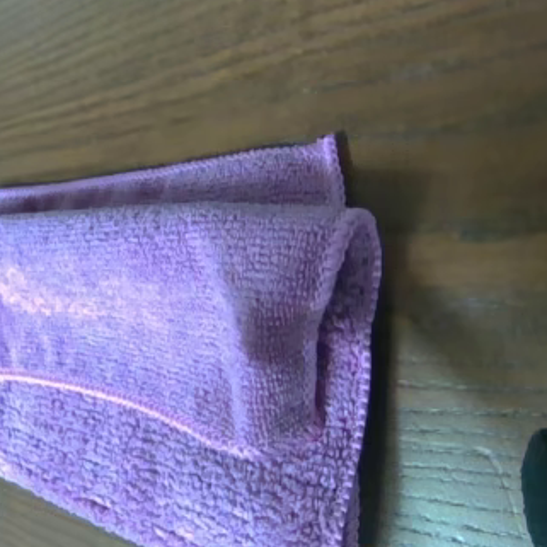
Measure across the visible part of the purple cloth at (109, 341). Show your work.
True span ≈ 12.8 cm
Edge pixels: (83, 181), (142, 545)
Apparent span = sqrt((142 - 83)^2 + (545 - 181)^2) = 369 px
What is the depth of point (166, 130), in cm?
18.9
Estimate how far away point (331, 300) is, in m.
0.14
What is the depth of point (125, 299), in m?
0.16
